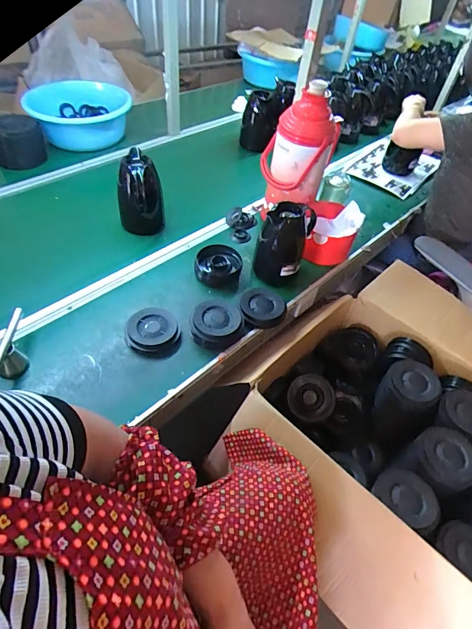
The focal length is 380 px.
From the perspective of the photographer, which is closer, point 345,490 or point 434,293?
point 345,490

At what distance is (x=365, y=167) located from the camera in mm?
1481

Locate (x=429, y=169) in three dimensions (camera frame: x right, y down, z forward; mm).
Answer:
(772, -579, 1510)

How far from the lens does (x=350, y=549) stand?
0.703m

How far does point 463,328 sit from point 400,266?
24.3 cm

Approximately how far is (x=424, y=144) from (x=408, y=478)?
3.340 ft

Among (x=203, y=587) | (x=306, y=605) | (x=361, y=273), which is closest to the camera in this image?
(x=203, y=587)

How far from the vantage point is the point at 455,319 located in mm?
1031

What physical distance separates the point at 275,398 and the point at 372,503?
0.384m

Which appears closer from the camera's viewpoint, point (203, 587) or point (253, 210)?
point (203, 587)

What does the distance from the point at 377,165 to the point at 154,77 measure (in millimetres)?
1173

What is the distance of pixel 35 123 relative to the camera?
1.264 meters

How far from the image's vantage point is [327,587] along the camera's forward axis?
2.310 feet

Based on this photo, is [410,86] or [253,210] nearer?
[253,210]

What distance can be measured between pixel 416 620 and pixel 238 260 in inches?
32.07

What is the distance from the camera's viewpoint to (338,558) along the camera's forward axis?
70.9 cm

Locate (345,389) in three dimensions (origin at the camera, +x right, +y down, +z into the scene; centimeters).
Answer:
(30.2, 20.6, 103.8)

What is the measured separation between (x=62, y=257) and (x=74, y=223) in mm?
126

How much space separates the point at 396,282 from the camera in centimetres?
109.4

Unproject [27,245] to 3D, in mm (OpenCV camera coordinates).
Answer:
(-704, -235, 1275)

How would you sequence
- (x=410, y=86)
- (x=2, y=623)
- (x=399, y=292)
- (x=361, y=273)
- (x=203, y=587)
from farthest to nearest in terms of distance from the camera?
(x=410, y=86), (x=361, y=273), (x=399, y=292), (x=203, y=587), (x=2, y=623)

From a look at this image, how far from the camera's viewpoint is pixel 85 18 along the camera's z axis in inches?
86.76

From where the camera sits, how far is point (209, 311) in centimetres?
87.3
